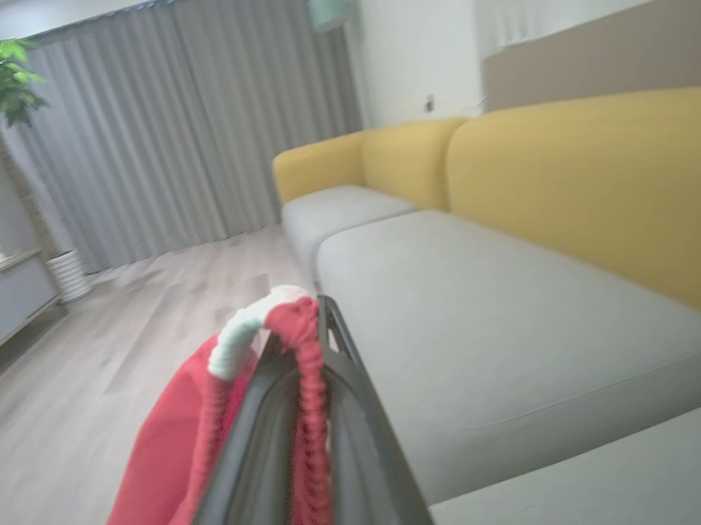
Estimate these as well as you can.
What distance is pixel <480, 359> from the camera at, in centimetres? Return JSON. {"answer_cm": 62.9}
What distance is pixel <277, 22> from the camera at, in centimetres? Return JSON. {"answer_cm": 309.2}
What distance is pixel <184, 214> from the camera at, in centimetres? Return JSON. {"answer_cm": 336.6}
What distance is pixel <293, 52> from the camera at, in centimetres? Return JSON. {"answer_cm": 320.2}
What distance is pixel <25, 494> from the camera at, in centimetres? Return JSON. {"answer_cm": 91.8}
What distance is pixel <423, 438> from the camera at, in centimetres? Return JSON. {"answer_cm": 56.2}
